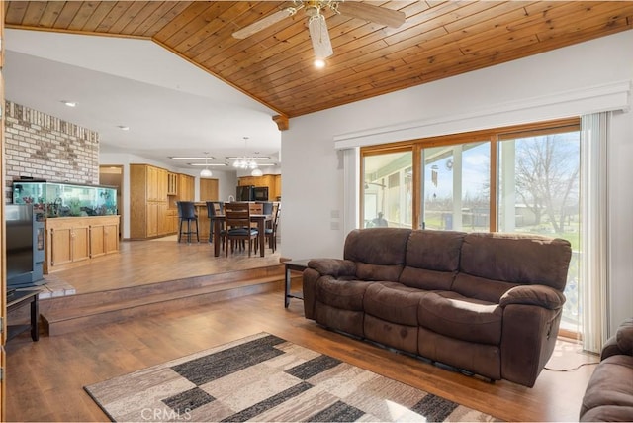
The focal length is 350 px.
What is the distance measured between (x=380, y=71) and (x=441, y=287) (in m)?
2.47

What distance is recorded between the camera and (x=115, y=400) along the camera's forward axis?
2127 millimetres

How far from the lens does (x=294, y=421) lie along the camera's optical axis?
1.95 meters

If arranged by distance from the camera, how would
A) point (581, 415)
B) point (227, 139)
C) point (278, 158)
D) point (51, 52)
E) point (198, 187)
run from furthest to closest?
point (198, 187) → point (278, 158) → point (227, 139) → point (51, 52) → point (581, 415)

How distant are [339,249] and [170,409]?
3162 mm

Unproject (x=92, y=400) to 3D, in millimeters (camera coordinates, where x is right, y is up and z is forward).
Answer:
(-1379, -1163, 2143)

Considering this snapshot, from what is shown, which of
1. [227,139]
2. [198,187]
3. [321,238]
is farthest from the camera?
[198,187]

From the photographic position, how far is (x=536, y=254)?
2705 millimetres

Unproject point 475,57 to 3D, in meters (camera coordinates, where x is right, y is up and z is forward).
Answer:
(1.56, 1.51, 3.42)

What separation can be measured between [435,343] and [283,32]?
3214 mm

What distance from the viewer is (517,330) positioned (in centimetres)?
224

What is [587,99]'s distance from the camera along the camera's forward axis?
114 inches

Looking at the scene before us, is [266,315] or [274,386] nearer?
[274,386]

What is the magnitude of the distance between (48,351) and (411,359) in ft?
9.72

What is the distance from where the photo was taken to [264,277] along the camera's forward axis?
5.21 metres

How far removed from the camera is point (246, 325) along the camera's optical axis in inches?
140

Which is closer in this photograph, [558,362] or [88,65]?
[558,362]

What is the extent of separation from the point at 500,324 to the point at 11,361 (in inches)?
142

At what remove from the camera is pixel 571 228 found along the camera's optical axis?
129 inches

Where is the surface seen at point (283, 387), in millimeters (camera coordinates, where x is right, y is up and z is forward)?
(-220, -1168, 2309)

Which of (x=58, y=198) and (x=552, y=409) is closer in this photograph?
(x=552, y=409)

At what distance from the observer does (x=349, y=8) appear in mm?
2328

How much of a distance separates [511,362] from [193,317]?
3013mm
